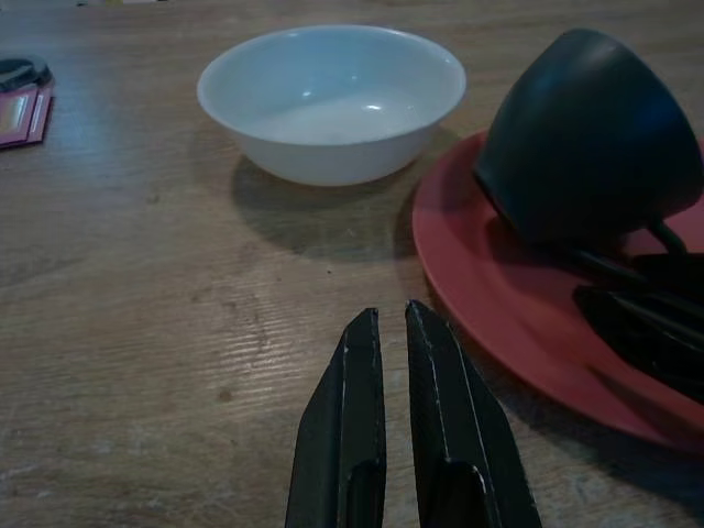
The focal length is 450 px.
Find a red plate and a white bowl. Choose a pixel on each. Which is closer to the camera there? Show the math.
Red plate: pixel (502, 292), depth ~ 19.2 cm
White bowl: pixel (326, 105), depth ~ 30.7 cm
Comparison: 19.2 < 30.7
Answer: red plate
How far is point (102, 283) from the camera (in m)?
0.21
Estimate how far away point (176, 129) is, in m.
0.31
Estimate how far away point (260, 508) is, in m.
0.14
